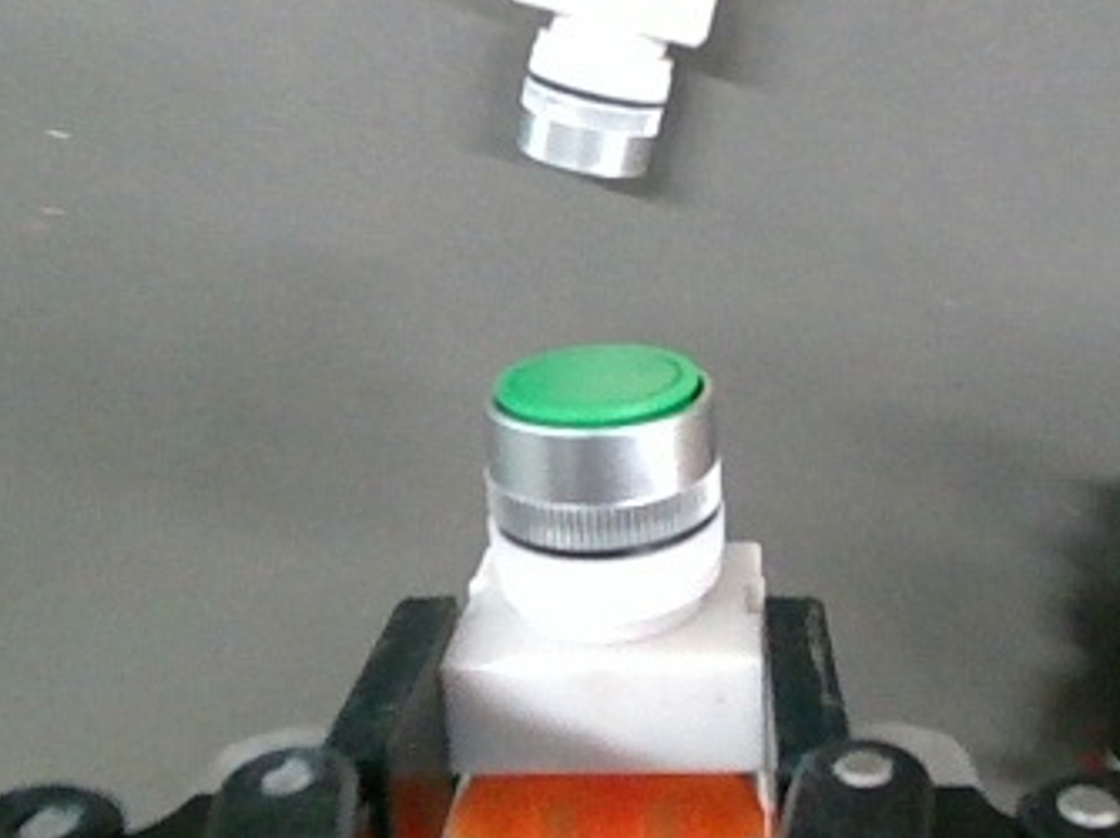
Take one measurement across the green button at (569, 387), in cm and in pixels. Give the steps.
Physical size ≈ 2.4 cm
Opposite edges: (497, 387), (702, 387)
Apparent size = 702 − 497 = 205 px
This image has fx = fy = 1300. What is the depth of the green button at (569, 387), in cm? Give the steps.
Depth = focal length × physical size / apparent size = 1300 × 2.4 / 205 = 15.2 cm
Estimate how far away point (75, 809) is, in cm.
11.1
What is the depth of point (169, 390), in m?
0.291
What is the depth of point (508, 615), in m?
0.155
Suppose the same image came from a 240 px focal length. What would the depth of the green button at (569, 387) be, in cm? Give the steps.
Depth = focal length × physical size / apparent size = 240 × 2.4 / 205 = 2.8 cm
